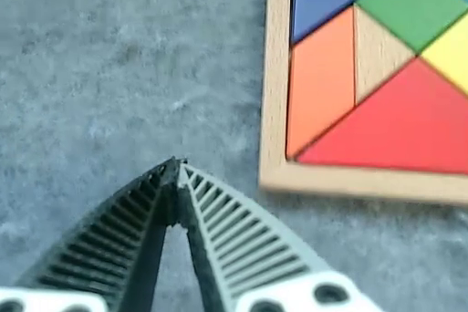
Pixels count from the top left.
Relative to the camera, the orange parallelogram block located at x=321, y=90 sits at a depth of 169 millimetres.
